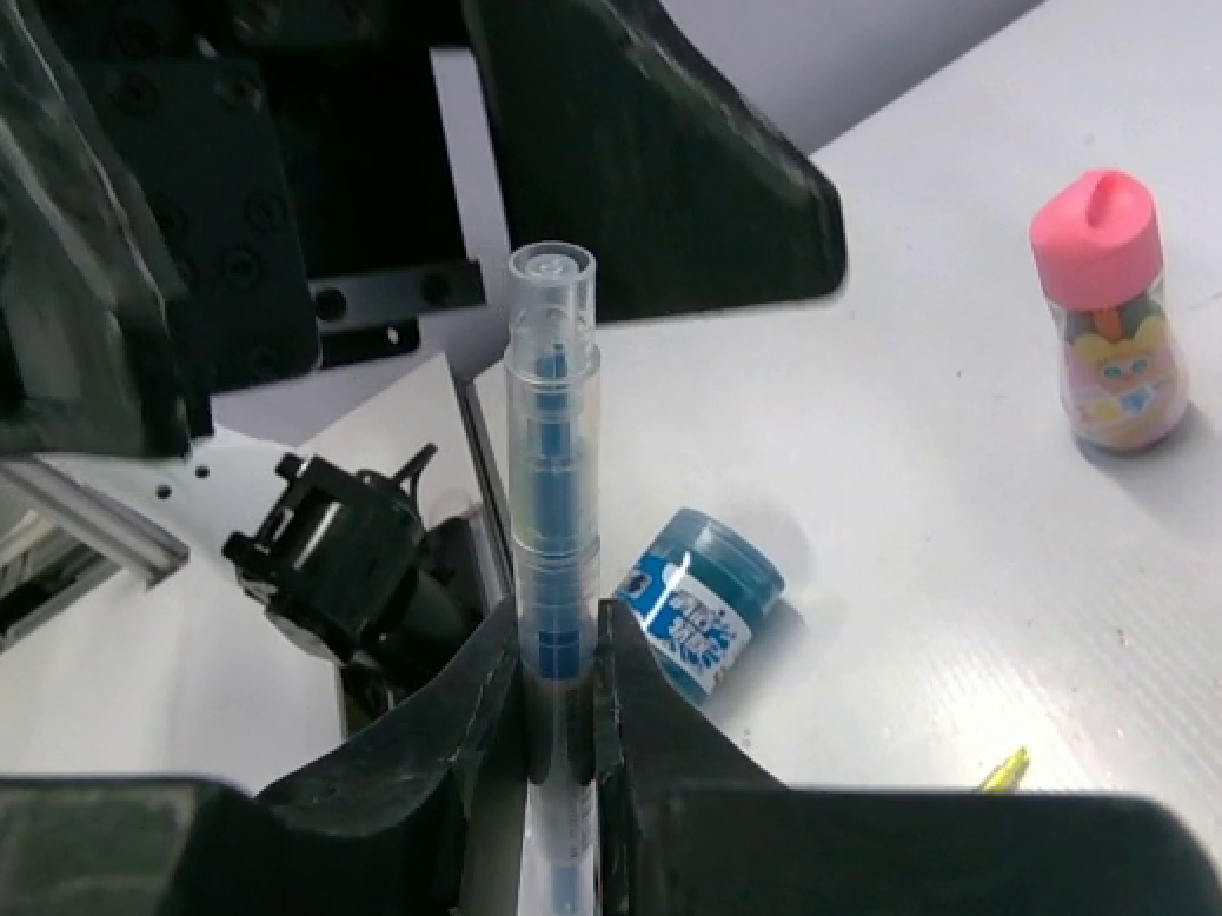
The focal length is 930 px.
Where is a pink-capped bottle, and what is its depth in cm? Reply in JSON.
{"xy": [1093, 239], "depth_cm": 32.6}
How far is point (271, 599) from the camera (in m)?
0.437
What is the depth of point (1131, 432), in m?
0.390
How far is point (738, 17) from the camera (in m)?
0.644
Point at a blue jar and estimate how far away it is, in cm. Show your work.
Location: (702, 589)
Edges: (639, 558), (748, 644)
Apparent span = √((748 - 639)² + (644 - 558)²) = 139 px
Real span ≈ 6.3 cm
Distance from the camera = focal length · real span / apparent span = 930 · 6.3 / 139 = 42.2 cm
